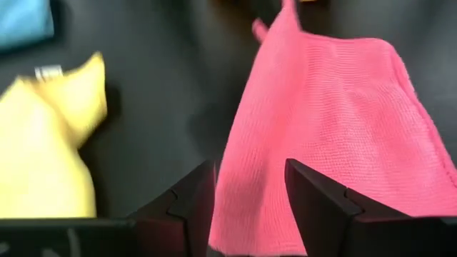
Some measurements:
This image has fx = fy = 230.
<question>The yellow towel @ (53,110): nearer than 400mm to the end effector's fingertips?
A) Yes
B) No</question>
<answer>A) Yes</answer>
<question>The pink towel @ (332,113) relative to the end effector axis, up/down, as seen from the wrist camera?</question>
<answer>14mm up</answer>
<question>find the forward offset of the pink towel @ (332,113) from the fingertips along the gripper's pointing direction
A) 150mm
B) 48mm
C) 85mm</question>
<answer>B) 48mm</answer>
